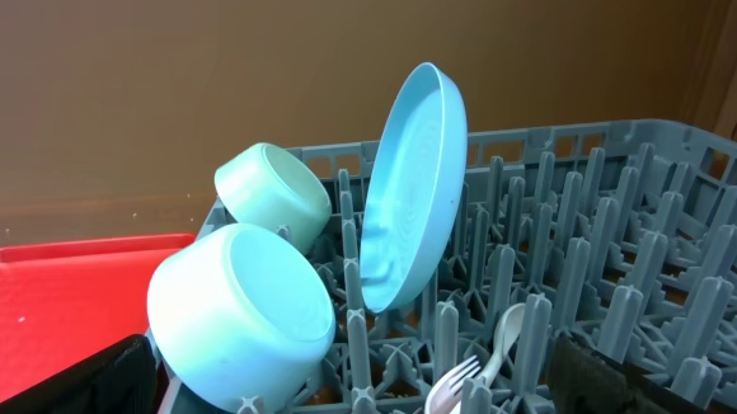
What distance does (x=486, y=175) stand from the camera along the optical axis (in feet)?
1.582

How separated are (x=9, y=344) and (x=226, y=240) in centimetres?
27.6

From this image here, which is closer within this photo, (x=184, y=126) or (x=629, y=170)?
(x=629, y=170)

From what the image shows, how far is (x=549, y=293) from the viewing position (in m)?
0.349

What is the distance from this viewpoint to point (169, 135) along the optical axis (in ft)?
1.901

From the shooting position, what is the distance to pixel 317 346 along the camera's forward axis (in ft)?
0.769

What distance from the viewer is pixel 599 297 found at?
334mm

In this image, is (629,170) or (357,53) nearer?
(629,170)

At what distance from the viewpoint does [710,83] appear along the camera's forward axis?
23.67 inches

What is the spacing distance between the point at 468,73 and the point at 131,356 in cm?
57.3

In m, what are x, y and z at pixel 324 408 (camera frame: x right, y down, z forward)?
(-0.029, 0.131, 0.268)

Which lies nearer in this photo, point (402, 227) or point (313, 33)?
point (402, 227)

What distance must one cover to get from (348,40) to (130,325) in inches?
16.62

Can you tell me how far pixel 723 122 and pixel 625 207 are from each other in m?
0.343

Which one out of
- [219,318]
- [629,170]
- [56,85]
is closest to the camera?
[219,318]

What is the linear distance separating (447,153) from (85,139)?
0.569 metres

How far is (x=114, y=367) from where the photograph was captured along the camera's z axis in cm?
7.7

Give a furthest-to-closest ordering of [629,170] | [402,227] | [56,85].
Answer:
[56,85], [629,170], [402,227]

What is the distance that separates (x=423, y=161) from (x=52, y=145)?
1.826ft

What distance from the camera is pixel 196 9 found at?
51.2 centimetres

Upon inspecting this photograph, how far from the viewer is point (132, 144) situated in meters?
0.580

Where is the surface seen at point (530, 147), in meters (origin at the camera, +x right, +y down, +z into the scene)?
(0.186, -0.068, 0.480)

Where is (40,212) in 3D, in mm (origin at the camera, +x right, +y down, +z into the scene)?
(-482, 8, 580)
